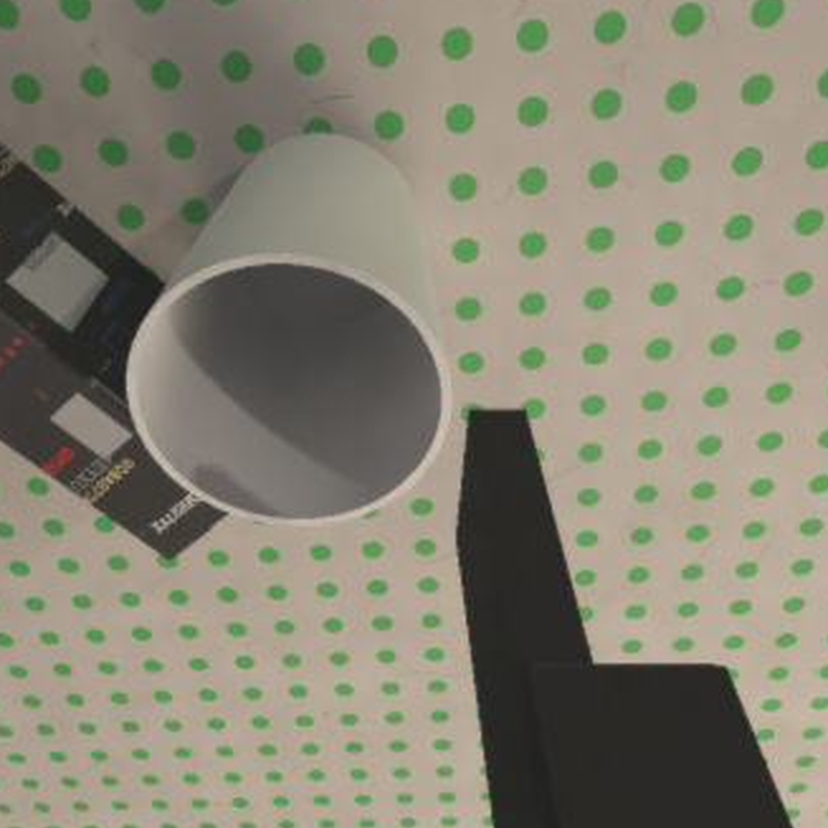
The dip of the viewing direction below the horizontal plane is 55°.
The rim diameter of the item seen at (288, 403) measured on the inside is 1.9 inches.
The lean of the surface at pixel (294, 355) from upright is 3°.
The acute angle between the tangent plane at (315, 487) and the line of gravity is 2°.
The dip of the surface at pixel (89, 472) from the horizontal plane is 0°.
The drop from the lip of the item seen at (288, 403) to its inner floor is 2.6 inches.
